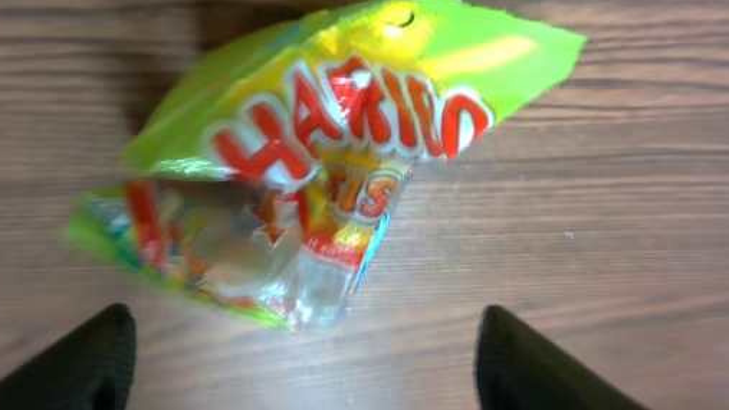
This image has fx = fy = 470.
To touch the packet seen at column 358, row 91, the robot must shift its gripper 1.5 centimetres to the right, 3.7 centimetres up and 4.3 centimetres forward.
